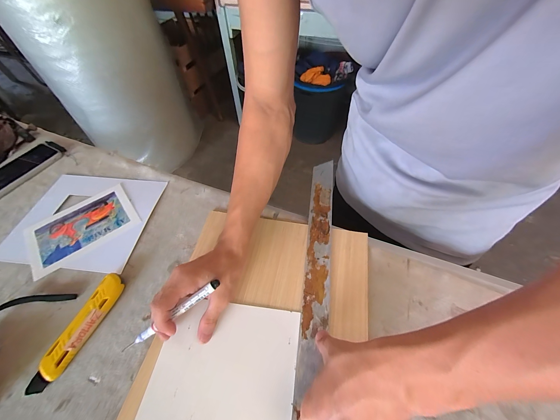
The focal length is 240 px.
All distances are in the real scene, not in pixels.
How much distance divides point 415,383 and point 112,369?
1.111 feet

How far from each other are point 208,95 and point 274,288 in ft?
6.290

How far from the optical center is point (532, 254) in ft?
4.199

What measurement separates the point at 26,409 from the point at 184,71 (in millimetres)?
1838

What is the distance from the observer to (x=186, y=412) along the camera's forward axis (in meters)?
0.263

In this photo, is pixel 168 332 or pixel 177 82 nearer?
pixel 168 332

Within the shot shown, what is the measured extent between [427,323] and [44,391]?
0.476 metres

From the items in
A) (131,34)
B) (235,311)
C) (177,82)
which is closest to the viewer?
(235,311)

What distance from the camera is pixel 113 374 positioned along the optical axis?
0.294m

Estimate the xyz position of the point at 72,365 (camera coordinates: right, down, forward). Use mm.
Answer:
(-258, 194, 299)

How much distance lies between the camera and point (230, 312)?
0.325 m

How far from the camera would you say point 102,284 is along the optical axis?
0.341 meters

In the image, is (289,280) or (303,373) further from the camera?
(289,280)

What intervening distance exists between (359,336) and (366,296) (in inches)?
2.09

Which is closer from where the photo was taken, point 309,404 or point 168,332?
point 309,404

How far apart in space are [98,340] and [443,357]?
38.8 centimetres

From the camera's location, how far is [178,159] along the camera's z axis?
63.63 inches

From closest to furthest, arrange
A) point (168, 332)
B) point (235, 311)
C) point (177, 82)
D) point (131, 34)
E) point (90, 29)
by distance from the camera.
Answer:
point (168, 332) → point (235, 311) → point (90, 29) → point (131, 34) → point (177, 82)

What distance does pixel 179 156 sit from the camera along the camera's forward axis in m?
1.619

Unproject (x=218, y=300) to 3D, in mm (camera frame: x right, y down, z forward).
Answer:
(-76, 112, 297)

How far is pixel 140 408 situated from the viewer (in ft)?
0.877

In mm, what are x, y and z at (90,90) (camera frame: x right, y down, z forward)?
(-878, -555, 1110)

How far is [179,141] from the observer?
160.6 centimetres
